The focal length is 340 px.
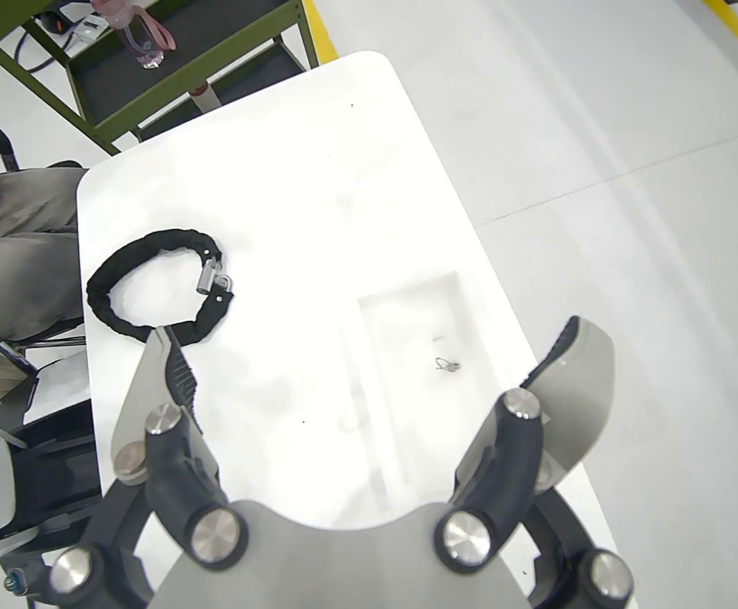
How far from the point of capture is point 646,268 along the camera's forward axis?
0.992 m

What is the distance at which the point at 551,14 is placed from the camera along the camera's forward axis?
128.7 centimetres

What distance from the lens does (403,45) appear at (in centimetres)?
128.8

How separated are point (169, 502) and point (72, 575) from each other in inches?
0.98

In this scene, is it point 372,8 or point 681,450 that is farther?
point 372,8

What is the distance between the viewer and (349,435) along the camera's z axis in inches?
15.70

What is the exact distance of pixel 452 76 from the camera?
48.28 inches

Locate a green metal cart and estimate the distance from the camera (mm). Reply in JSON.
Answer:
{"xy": [128, 92], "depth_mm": 871}

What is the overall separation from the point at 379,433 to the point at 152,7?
1.341 metres

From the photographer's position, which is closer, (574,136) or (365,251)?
(365,251)

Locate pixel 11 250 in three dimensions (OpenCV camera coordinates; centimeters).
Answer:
(-75.0, -11.5, 62.1)

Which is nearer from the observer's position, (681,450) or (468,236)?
(468,236)

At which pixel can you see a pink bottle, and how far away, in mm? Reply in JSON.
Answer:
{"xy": [128, 25], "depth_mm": 800}

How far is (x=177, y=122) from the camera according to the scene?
1.143 m

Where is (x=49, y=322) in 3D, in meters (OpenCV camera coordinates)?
(-0.701, 0.040, 0.665)

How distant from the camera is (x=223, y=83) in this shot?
1.210 meters

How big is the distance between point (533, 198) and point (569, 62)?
63.4 cm

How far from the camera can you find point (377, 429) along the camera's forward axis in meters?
0.397

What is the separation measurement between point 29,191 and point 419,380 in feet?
3.035
